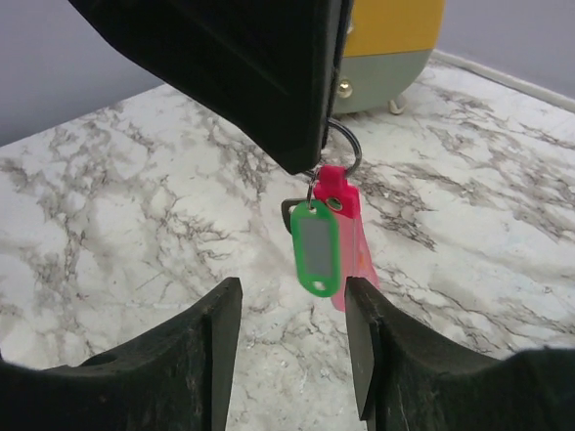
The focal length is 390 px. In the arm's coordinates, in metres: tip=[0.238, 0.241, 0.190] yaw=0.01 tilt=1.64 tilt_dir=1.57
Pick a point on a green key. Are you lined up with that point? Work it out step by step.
Green key: at (314, 225)
Where the gripper would land if it went straight down: (317, 429)
Error right in the image ≈ 0.009 m
Error up in the image ≈ 0.027 m
Image right, in the arm's axes = (cos(yaw), sin(yaw)) = (cos(0.01), sin(0.01)) = (1.000, 0.010)
Image up, in the arm's axes = (-sin(yaw), cos(yaw)) = (-0.010, 1.000)
Move = error right × image right + error up × image up = 0.009 × (1.000, 0.010) + 0.027 × (-0.010, 1.000) = (0.009, 0.027) m
Target = tip + move = (0.238, 0.241) + (0.009, 0.027) = (0.247, 0.268) m
Distance to move = √(0.009² + 0.027²) = 0.028 m
Lined up (within 0.02 m)? 0.028 ≥ 0.02, so no
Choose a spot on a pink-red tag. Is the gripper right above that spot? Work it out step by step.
Pink-red tag: at (333, 191)
Where the gripper would land if it went straight down: (317, 429)
Error right in the image ≈ 0.017 m
Error up in the image ≈ 0.029 m
Image right, in the arm's axes = (cos(yaw), sin(yaw)) = (cos(0.01), sin(0.01)) = (1.000, 0.010)
Image up, in the arm's axes = (-sin(yaw), cos(yaw)) = (-0.010, 1.000)
Move = error right × image right + error up × image up = 0.017 × (1.000, 0.010) + 0.029 × (-0.010, 1.000) = (0.017, 0.029) m
Target = tip + move = (0.238, 0.241) + (0.017, 0.029) = (0.255, 0.270) m
Distance to move = √(0.017² + 0.029²) = 0.034 m
Lined up (within 0.02 m)? 0.034 ≥ 0.02, so no
